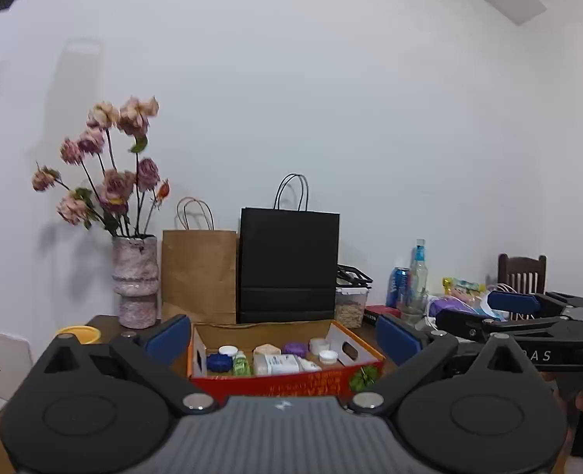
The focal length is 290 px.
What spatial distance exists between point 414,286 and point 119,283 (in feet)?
2.907

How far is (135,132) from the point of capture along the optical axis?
18.41 inches

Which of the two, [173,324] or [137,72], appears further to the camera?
[137,72]

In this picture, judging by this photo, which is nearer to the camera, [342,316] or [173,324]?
[173,324]

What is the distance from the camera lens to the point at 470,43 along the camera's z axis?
0.998 meters

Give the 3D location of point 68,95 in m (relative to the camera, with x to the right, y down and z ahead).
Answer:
(-0.719, -0.469, 0.649)

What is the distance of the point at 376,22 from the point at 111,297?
135.0 centimetres

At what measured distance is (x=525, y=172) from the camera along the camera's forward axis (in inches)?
43.31

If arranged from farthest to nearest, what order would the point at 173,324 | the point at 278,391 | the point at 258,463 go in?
the point at 278,391, the point at 173,324, the point at 258,463

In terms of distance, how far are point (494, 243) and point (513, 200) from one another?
26.2cm

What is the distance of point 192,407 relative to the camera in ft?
0.181

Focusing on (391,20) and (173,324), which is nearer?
(173,324)

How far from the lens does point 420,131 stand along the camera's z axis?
3.053 feet

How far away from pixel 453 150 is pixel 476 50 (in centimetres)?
67.8

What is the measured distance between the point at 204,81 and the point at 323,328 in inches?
30.25

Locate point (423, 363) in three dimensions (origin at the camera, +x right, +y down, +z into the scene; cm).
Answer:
(4.0, 3.7, 7.4)

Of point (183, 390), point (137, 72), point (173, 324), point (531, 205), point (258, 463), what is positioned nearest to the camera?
point (258, 463)

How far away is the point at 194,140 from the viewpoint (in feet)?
2.507

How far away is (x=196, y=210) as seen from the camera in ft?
2.556

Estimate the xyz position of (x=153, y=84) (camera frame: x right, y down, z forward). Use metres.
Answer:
(-0.414, -0.467, 0.720)

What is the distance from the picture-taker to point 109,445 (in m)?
0.037

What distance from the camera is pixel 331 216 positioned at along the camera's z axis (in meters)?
0.758

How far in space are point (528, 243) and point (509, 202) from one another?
28.7cm
